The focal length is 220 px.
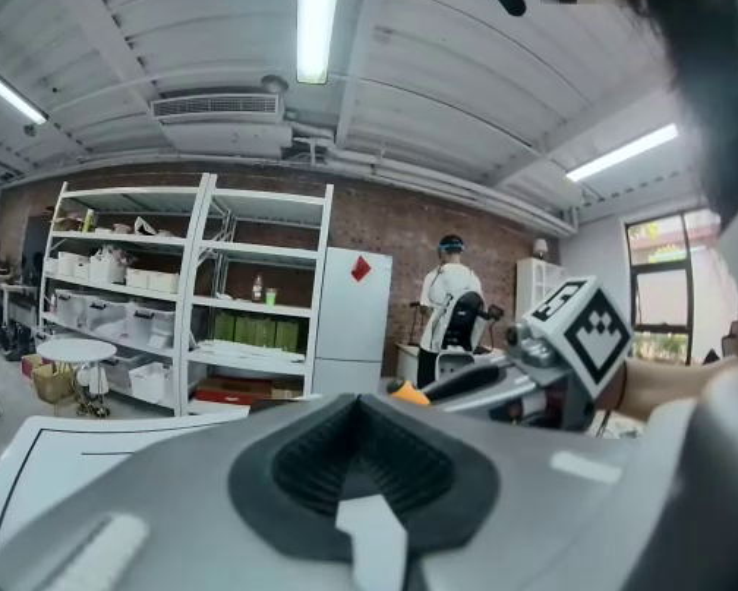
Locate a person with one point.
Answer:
(442, 305)

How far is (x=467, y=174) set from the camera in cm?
255.9

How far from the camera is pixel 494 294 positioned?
2.746m

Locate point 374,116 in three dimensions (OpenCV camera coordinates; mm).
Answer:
(81, -1725, 1764)

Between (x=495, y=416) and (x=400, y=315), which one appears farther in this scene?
(x=400, y=315)

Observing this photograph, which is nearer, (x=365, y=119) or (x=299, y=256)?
(x=299, y=256)

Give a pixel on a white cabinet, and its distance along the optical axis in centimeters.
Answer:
[349,324], 164.4 centimeters

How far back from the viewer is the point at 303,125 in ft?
5.659

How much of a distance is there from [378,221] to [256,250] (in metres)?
1.408

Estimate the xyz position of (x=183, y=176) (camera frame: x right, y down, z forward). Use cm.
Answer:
(-213.2, -138.7, 185.3)

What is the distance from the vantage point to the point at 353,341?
1.651 m

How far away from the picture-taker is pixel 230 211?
186.9 centimetres

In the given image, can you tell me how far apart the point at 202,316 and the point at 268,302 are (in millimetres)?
913

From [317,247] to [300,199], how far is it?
70.3 centimetres

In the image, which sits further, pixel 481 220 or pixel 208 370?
pixel 481 220

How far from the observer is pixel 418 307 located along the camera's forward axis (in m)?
2.475

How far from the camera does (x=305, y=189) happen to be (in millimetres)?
2197

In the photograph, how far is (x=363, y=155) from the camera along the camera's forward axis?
1.908 m

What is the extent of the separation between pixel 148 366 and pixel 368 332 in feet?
6.083
